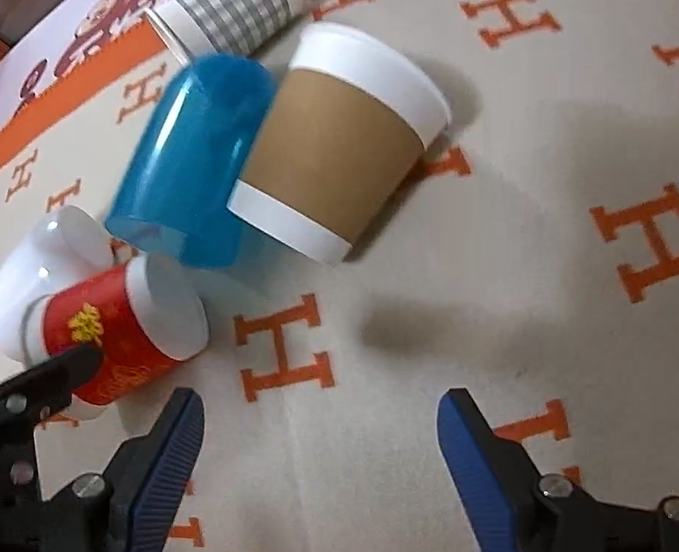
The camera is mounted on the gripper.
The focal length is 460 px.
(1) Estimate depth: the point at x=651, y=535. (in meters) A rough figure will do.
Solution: 0.06 meters
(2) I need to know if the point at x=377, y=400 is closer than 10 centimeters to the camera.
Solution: Nope
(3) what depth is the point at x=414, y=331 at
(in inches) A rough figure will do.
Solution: 7 inches
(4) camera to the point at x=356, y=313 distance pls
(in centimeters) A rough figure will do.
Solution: 20 centimeters
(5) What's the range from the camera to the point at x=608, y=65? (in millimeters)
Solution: 187 millimeters
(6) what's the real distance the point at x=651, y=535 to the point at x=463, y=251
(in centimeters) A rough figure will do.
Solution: 14 centimeters
